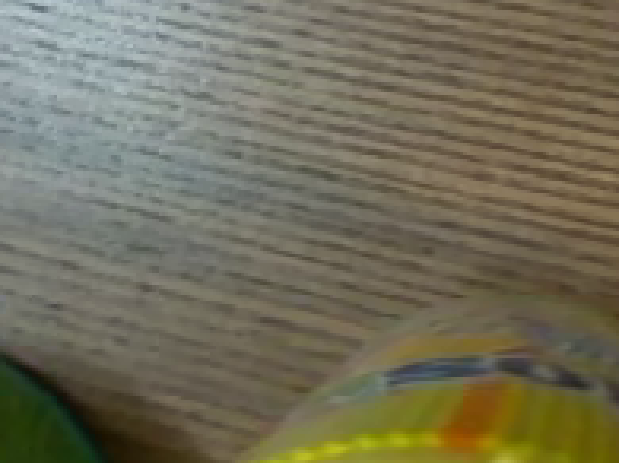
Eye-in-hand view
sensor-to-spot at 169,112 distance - 15.0 cm
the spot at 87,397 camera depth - 15.7 cm
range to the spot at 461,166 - 13.9 cm
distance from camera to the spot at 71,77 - 15.3 cm
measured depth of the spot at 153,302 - 15.3 cm
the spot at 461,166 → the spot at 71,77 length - 5.7 cm
